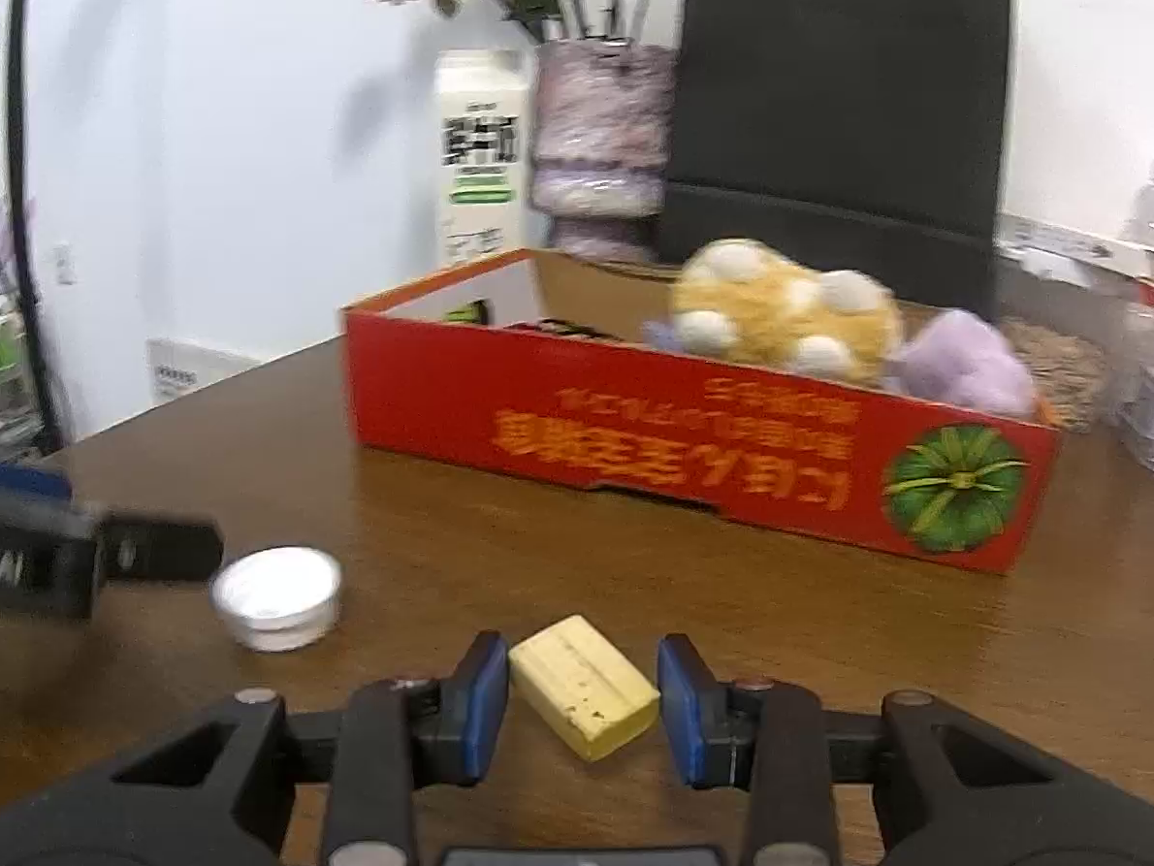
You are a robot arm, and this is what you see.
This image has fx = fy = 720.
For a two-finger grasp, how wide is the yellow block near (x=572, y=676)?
2.1 centimetres
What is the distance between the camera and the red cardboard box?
28.5 centimetres
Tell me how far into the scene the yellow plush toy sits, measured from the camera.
28.7 centimetres
